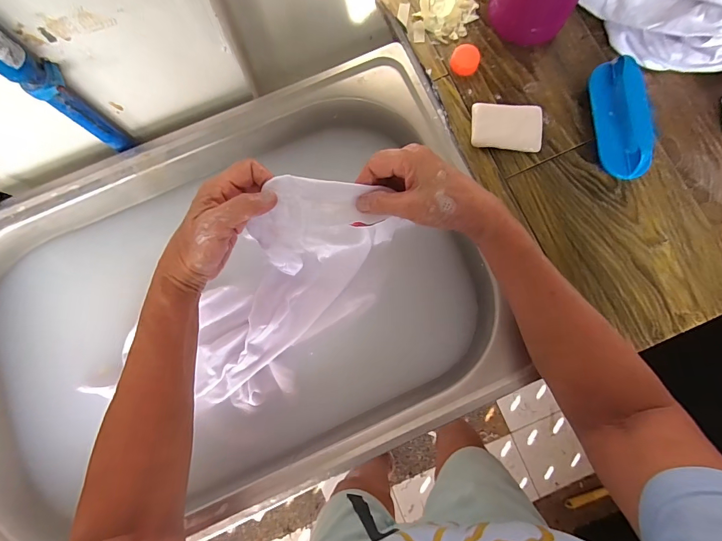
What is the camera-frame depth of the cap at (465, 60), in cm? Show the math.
Opposite edges: (465, 43), (465, 76)
Actual size across the line of sight: about 3.8 cm
Size in the image = 76 - 43 = 33 px
Focal length: about 370 px
Depth = focal length * actual size / size in the image = 370 * 3.8 / 33 = 42.6 cm
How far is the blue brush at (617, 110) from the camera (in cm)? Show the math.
Opposite edges: (613, 59), (632, 179)
Actual size across the line of sight: about 12.8 cm
Size in the image = sqrt((632 - 613)^2 + (179 - 59)^2) = 121 px
Depth = focal length * actual size / size in the image = 370 * 12.8 / 121 = 39.1 cm
